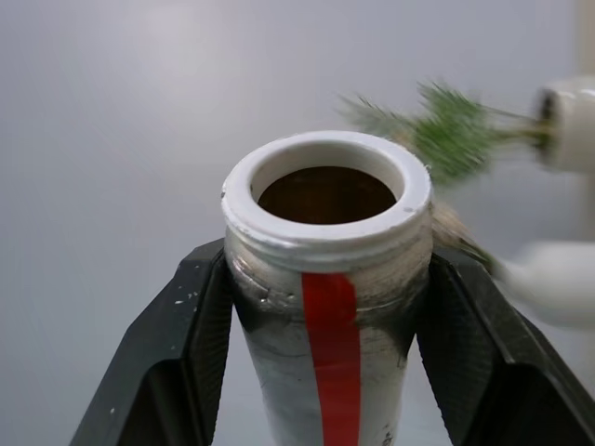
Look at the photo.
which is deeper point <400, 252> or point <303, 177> Point <303, 177>
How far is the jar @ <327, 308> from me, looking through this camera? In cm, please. 6.5 cm
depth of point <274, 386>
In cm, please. 8.6 cm
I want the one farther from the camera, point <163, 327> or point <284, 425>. Point <284, 425>
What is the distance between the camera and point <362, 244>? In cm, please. 5.9 cm
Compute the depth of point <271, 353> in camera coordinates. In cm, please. 7.8 cm
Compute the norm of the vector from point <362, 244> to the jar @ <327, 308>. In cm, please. 1.4 cm
